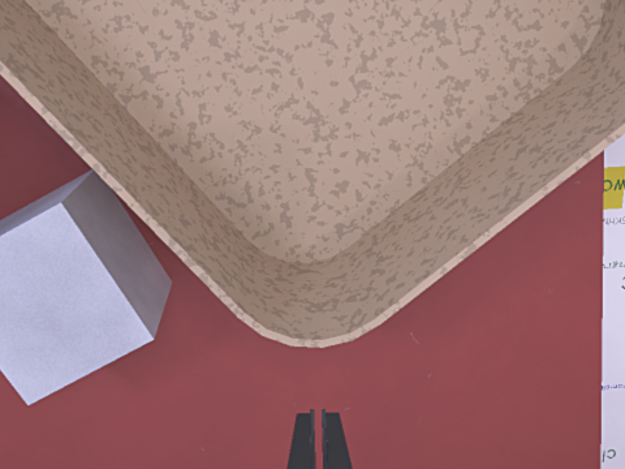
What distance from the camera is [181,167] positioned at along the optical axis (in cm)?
32.1

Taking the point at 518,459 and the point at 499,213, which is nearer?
the point at 499,213

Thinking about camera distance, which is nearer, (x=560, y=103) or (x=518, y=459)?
(x=560, y=103)

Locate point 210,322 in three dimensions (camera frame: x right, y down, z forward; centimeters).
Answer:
(-4.9, 4.3, 34.8)

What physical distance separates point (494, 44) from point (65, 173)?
0.648 feet

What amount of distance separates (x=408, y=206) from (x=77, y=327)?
0.150 m

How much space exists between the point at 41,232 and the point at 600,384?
0.929 feet

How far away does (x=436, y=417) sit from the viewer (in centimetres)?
37.3

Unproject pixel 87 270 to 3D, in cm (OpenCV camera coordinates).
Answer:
(-8.5, 1.4, 27.2)

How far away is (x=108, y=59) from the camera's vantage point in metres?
0.305

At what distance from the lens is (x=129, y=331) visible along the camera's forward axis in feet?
0.922

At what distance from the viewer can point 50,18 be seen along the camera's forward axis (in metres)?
0.298

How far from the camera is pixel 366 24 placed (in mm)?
307

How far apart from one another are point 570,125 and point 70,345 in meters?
0.210

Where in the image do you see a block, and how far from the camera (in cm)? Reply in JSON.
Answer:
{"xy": [57, 287], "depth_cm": 27.4}

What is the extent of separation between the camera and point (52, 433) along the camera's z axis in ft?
1.184

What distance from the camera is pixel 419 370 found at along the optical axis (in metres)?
0.364

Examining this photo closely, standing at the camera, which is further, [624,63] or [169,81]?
[169,81]
